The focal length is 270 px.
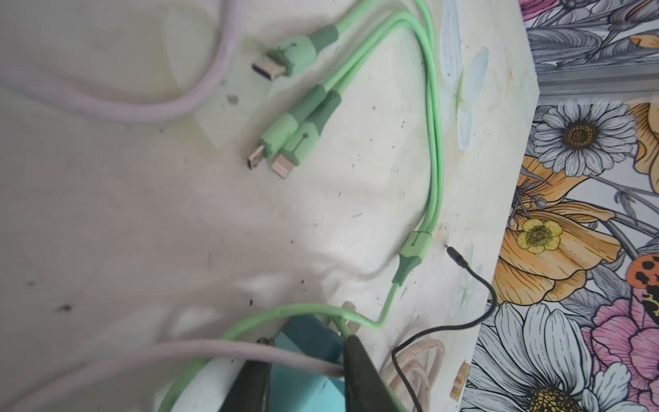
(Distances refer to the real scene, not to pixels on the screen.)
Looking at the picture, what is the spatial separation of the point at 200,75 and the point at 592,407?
2.203 feet

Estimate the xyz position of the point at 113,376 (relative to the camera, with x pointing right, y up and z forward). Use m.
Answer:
(-0.058, -0.043, 0.068)

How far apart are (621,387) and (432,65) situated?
0.57 m

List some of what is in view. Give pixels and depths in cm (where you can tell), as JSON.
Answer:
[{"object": "blue charger plug", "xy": [304, 389], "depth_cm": 9.0}, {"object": "green three-headed cable", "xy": [432, 137]}]

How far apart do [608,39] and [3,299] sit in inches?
23.23

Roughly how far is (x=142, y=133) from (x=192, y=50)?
24 mm

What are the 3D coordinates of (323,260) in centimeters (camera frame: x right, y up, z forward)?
(-0.4, -2.3, 12.5)

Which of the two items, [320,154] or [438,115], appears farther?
[438,115]

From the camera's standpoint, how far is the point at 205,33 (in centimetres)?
6.8

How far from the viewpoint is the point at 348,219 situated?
0.13 m

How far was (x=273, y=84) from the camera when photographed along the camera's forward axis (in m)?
0.09

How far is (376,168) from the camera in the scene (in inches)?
5.62

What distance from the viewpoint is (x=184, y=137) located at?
0.07m

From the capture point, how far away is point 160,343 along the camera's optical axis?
0.247 feet

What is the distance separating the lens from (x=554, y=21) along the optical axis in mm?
361

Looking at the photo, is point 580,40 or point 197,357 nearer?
point 197,357

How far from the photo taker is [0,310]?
0.05 m

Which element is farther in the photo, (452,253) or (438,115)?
(452,253)
